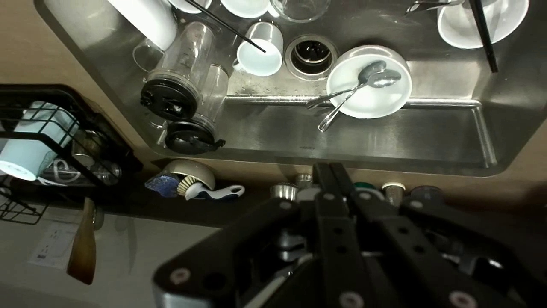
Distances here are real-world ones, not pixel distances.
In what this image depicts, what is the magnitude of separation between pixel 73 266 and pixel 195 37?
1.667ft

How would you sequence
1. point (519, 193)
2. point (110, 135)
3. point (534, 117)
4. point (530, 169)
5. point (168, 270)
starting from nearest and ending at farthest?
point (168, 270) < point (534, 117) < point (530, 169) < point (519, 193) < point (110, 135)

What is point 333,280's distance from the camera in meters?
0.075

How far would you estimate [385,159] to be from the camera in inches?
25.77

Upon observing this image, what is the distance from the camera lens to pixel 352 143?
694 mm

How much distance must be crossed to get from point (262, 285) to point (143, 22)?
0.536 metres

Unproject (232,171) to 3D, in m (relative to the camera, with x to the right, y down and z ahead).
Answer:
(-0.104, 0.039, 0.743)

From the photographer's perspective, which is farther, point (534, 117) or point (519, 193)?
point (519, 193)

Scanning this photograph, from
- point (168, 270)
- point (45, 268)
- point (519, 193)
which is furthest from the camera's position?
point (45, 268)

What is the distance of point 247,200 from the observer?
0.788 meters

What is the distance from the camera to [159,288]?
8.1 centimetres

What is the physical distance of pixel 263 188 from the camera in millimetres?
778

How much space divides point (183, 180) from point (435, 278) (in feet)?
2.316

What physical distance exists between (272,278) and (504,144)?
0.599 m

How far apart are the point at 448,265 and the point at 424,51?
2.003 feet

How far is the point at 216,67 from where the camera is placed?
2.324 ft

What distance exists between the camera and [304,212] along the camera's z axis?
122 mm

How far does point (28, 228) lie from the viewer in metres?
0.901

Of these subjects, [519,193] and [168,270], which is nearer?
[168,270]

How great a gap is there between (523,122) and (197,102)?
1.790 ft

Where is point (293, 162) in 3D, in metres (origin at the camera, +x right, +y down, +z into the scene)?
(0.038, 0.017, 0.678)

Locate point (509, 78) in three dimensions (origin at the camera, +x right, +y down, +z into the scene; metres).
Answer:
(0.406, -0.133, 0.547)
